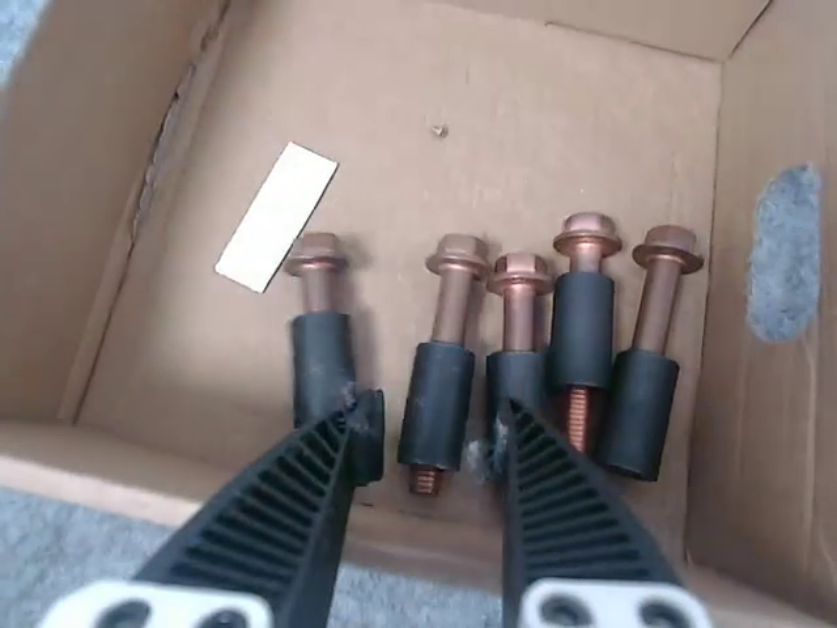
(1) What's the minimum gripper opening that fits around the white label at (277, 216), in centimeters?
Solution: 1.9
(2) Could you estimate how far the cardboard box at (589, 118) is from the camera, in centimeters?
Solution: 20.7
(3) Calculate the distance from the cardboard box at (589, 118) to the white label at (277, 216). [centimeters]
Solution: 11.2
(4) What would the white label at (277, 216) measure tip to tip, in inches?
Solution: 2.0
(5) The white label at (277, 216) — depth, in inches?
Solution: 7.4
